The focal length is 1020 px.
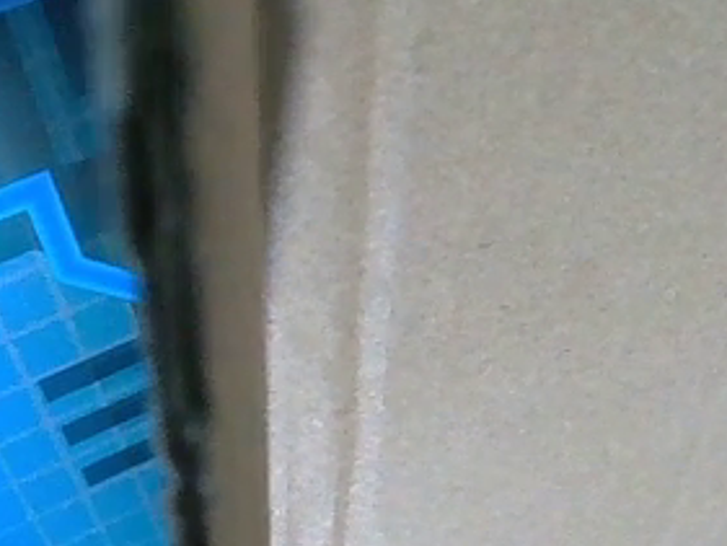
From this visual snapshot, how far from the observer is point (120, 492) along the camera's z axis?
2.147 ft

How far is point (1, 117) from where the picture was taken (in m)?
0.460

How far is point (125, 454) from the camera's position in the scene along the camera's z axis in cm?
63.5

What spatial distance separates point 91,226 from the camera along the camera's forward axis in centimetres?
52.2

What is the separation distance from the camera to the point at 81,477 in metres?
0.628
